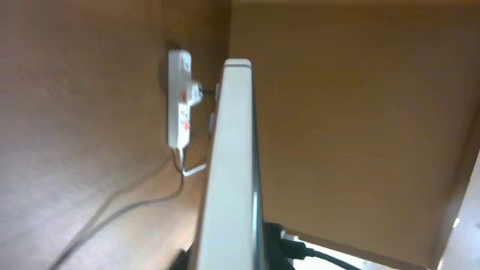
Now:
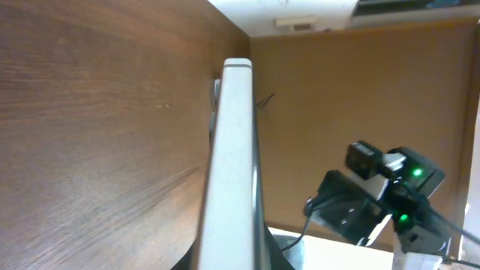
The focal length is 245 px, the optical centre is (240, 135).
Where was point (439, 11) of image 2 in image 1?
out of view
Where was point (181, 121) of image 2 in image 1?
[100, 113]
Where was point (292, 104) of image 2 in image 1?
[277, 86]
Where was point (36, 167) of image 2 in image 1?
out of view
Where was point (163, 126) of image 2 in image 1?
[59, 124]
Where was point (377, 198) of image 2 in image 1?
out of view
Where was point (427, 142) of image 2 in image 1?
[427, 144]
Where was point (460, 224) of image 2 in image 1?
[446, 236]
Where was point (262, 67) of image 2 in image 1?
[245, 37]
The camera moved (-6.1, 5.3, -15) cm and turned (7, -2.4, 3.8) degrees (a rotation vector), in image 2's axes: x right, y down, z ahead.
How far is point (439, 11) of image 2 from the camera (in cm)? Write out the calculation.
Match in image 1: out of view, so can't triangulate
Depth by eye ≈ 82.8 cm
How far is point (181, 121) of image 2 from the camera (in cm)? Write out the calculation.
Match in image 1: (100, 113)
Lens distortion: small
Without the rotation = (100, 113) rotated by (-7, 2.4, -3.8) degrees = (113, 152)
Shift in x = 113 − 181 = -68 px
Pixels from centre = 113 − 240 = -127 px
Depth = (focal length × move right − pixels from centre × move ahead) / shift = (245 × (-6.1) − (-127) × (-15)) / (-68) = (-1494.5 − 1905) / (-68) = -3399.5 / (-68) = 50.0 cm
